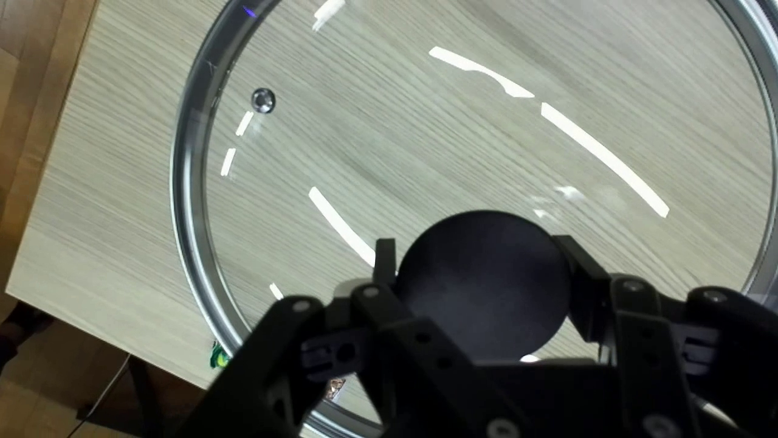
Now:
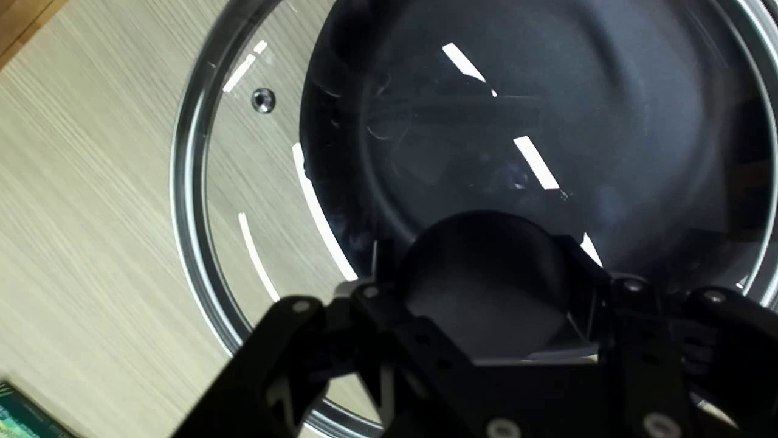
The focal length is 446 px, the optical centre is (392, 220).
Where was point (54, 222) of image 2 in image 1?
[244, 98]
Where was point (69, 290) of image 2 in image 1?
[279, 183]
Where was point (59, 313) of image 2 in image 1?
[274, 219]
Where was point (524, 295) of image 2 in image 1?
moved
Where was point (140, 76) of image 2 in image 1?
out of view
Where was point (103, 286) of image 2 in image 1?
[315, 161]
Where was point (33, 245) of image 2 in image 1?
[227, 141]
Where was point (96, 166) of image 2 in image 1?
out of view
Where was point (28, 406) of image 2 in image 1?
hidden
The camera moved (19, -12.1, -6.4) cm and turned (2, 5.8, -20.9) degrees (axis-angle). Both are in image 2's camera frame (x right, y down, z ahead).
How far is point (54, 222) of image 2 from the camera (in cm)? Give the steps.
Same point in image 1: (244, 98)
Lens distortion: small
Without the rotation = (244, 98) rotated by (-2, -5.8, 20.9) degrees = (248, 57)
Parallax in x = 248 - 54 = 194 px
Pixels from centre = 248 - 392 = -144 px
Depth = (focal length · move right - pixels from centre · move ahead) / parallax = (446 · 19 - (-144) · (-6.4)) / 194 = (8474 - 921.6) / 194 = 7552.4 / 194 = 38.9 cm
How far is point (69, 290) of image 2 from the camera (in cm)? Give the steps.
Same point in image 1: (279, 183)
Lens distortion: small
Without the rotation = (279, 183) rotated by (-2, -5.8, 20.9) degrees = (250, 150)
Parallax in x = 250 - 69 = 181 px
Pixels from centre = 250 - 392 = -142 px
Depth = (focal length · move right - pixels from centre · move ahead) / parallax = (446 · 19 - (-142) · (-6.4)) / 181 = (8474 - 908.8) / 181 = 7565.2 / 181 = 41.8 cm
